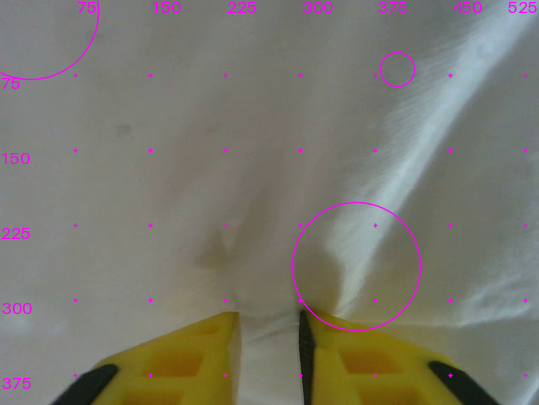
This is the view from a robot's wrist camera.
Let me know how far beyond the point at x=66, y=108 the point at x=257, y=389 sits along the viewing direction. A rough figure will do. Something like 4 centimetres.
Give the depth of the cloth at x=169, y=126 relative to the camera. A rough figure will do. The camera is 8 centimetres from the cloth at x=169, y=126.
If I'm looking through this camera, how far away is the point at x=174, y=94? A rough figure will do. I'd say 7 centimetres.
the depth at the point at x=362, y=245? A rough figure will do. Somewhere near 8 centimetres.
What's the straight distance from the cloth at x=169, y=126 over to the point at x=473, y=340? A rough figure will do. About 9 centimetres.
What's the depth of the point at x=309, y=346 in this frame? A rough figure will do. Roughly 7 centimetres.
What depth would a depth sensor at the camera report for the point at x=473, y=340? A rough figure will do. About 9 centimetres from the camera.
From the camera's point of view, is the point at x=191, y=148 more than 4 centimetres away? yes
